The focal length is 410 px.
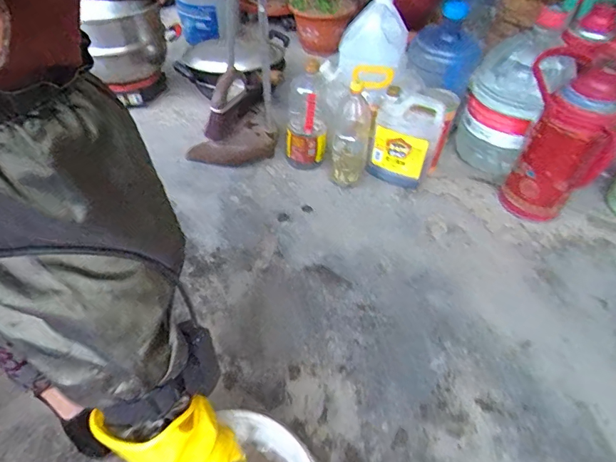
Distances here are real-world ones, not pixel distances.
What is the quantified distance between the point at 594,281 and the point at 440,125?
493mm

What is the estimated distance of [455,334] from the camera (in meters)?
0.789

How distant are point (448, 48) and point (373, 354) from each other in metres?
0.792

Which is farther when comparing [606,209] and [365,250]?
[606,209]

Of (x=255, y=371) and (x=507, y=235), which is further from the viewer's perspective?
(x=507, y=235)

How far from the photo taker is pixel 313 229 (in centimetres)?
95.3

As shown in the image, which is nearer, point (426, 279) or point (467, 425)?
point (467, 425)

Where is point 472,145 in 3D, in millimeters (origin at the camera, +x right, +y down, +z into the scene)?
(462, -239, 1139)

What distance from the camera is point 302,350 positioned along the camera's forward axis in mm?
750

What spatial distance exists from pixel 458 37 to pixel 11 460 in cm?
122.5

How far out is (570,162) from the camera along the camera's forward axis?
35.37 inches

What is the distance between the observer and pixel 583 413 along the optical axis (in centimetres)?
70.9

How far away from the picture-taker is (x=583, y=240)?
3.224 ft

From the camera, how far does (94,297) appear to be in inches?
10.26

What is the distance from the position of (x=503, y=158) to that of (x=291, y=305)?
2.274 feet

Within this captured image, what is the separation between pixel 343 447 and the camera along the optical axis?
0.646m

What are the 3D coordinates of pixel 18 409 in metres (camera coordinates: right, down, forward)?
(-0.466, 0.288, 0.653)

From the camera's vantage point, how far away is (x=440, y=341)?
782 mm

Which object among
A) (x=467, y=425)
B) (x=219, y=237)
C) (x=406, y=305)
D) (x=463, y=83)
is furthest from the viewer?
(x=463, y=83)

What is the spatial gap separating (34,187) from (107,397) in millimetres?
178

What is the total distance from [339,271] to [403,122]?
0.398 metres

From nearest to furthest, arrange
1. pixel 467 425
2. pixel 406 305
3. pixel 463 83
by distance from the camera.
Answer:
pixel 467 425
pixel 406 305
pixel 463 83

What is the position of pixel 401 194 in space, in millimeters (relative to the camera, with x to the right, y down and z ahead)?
(242, -95, 1046)
